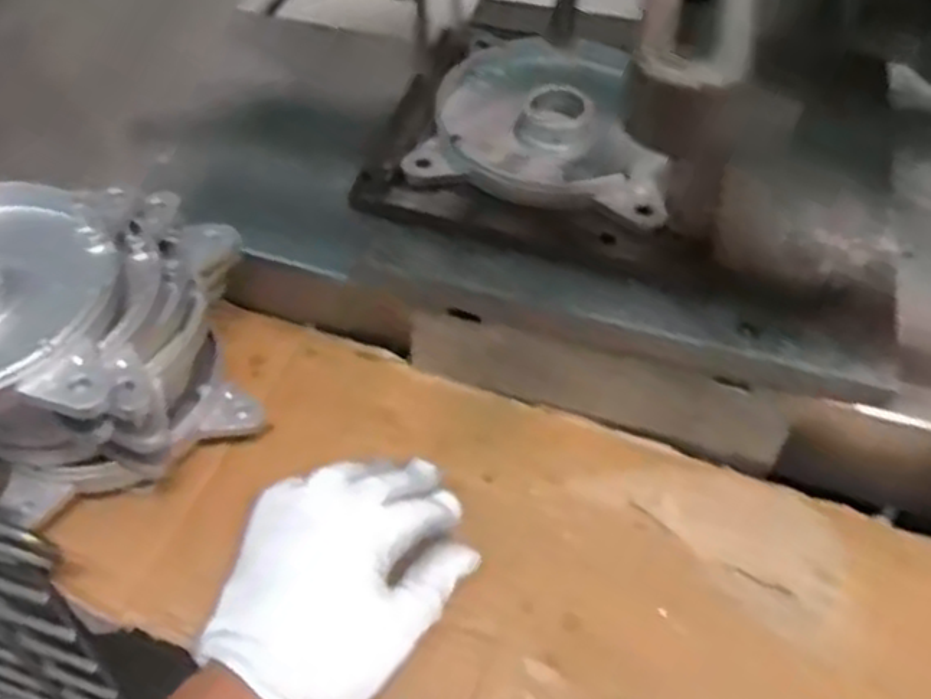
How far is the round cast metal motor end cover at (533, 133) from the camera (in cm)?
56.2
